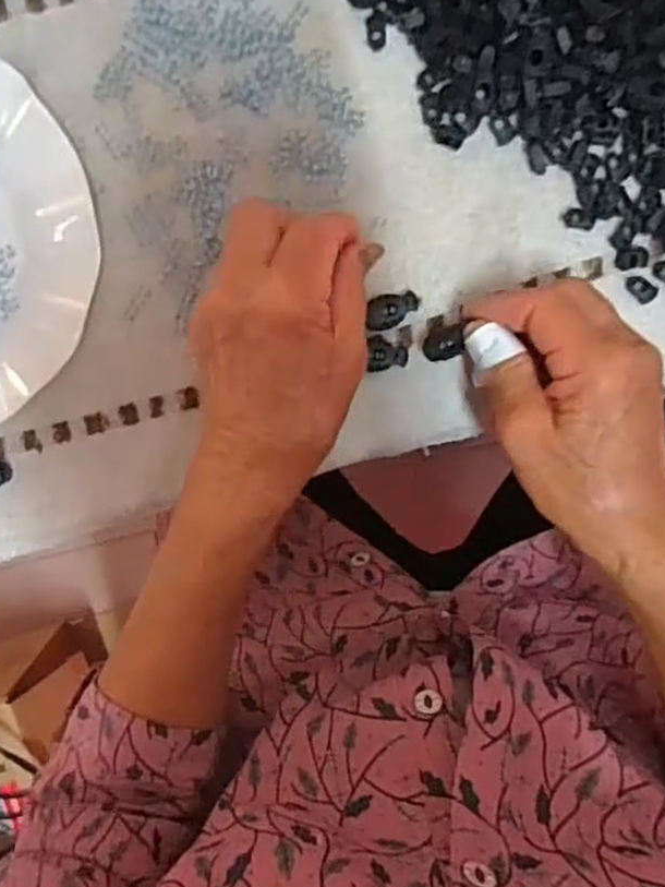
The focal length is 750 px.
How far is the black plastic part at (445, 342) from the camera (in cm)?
37.9
